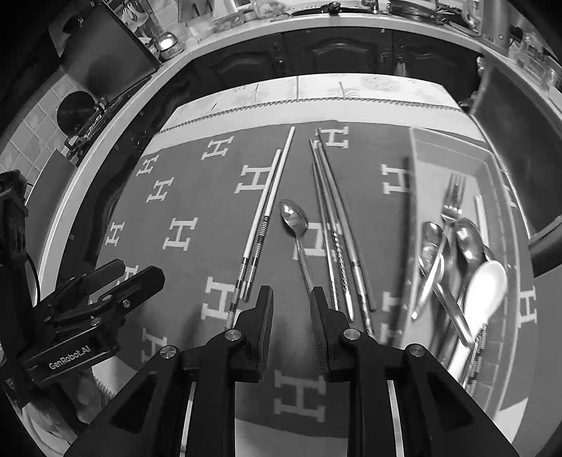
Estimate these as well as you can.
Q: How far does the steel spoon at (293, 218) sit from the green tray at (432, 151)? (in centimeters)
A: Somewhere around 18.8 centimetres.
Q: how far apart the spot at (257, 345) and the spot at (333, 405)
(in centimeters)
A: Around 13.5 centimetres, point to point.
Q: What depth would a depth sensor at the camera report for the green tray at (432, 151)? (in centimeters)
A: About 20.2 centimetres.
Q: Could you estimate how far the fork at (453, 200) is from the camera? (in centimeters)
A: Maybe 18.6 centimetres.
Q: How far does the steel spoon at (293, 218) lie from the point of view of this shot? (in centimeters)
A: About 21.4 centimetres.
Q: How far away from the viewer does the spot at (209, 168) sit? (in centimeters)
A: It's 28.8 centimetres away.
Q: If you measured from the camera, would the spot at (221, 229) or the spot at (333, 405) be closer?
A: Looks like the spot at (333, 405).
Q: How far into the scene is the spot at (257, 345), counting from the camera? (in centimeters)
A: Roughly 7.4 centimetres.
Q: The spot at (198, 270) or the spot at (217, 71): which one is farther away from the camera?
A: Farther: the spot at (217, 71)
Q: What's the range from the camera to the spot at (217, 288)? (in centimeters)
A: The depth is 21.1 centimetres.
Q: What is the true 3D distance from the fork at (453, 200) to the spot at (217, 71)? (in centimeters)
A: 86.4 centimetres
